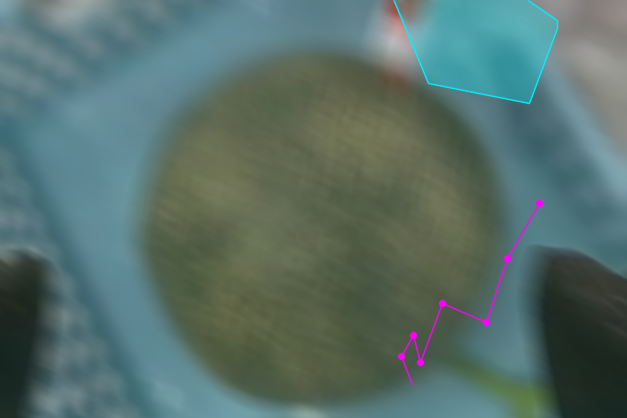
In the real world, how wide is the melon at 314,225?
10.7 cm.
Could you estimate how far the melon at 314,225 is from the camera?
25.6 cm.
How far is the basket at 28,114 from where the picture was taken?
38.9 cm.
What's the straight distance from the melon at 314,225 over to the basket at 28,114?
18.7 cm.
